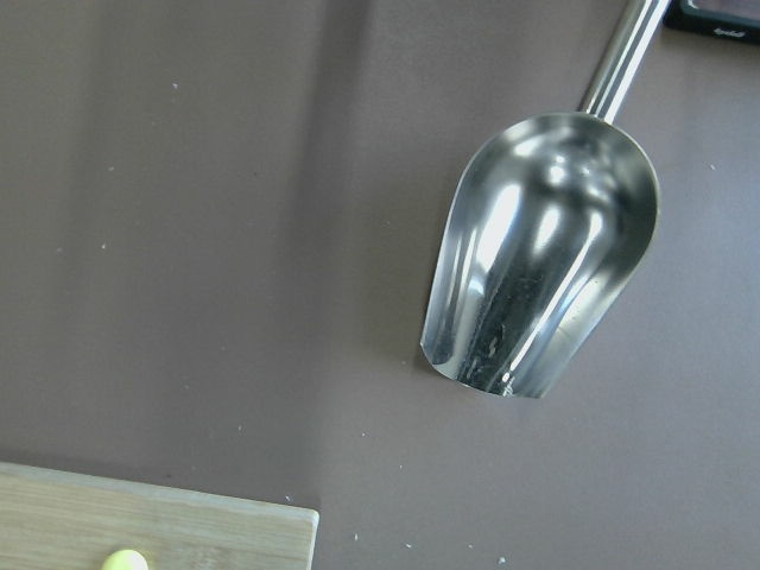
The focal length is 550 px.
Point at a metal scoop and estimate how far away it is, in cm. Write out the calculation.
Location: (540, 254)
Edge pixels: (468, 165), (657, 218)
Apparent size = √((657 − 468)² + (218 − 165)²) = 196 px
True size ≈ 9.3 cm
Depth = focal length × true size ÷ apparent size = 550 × 9.3 ÷ 196 = 26.1 cm
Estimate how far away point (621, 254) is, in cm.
26.9
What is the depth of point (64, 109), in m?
0.301
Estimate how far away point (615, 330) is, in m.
0.304
